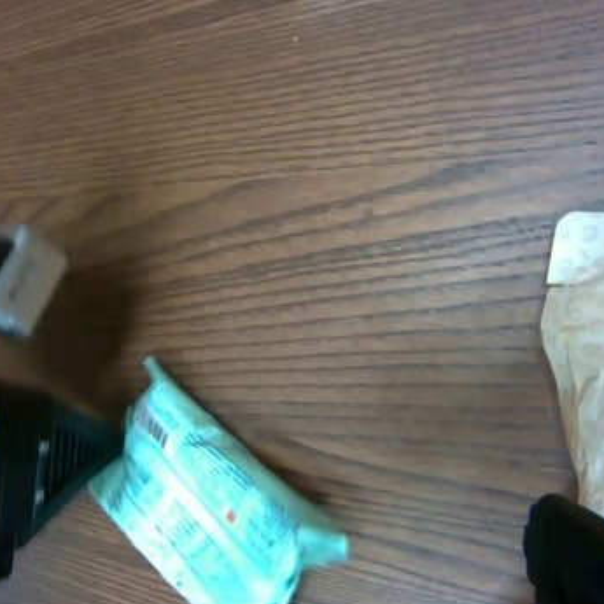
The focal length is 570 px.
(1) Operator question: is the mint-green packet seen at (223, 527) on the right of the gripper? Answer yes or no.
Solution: no
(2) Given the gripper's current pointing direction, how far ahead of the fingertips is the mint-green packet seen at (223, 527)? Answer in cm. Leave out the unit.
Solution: 11.7
